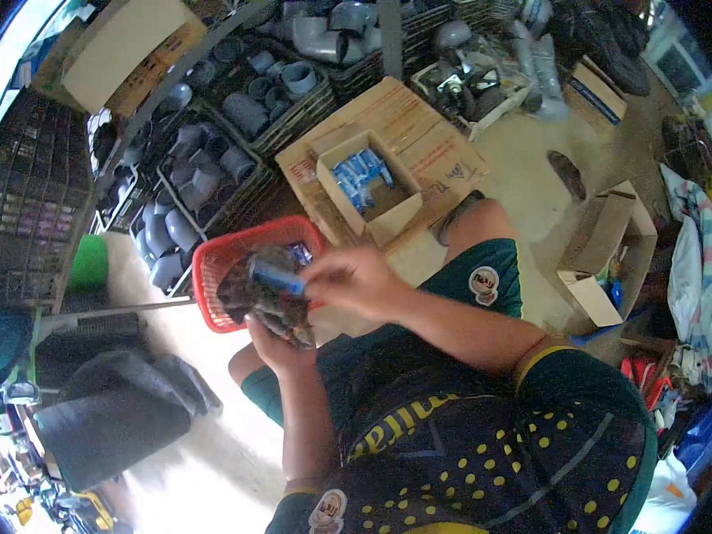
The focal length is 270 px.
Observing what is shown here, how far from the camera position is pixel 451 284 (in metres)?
0.490

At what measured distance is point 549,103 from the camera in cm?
91.0

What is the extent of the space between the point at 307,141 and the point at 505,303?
2.236 feet

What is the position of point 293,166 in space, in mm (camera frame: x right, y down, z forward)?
(-184, -300, 763)

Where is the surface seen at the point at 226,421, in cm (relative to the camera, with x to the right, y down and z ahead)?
(-67.7, 81.9, 116.2)

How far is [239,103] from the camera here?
0.782m

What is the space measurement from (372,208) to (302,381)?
21.10 inches

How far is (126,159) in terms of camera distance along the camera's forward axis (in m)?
0.854

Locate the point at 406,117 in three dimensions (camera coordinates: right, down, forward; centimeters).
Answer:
(15.9, -45.8, 74.1)

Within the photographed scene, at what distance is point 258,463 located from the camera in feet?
3.952

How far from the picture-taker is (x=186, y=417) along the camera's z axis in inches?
42.31

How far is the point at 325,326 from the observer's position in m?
1.037

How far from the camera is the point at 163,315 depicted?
113.0cm

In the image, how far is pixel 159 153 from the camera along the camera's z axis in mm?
843

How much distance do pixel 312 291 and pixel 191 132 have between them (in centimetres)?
92.8

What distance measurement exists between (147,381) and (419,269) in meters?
1.416
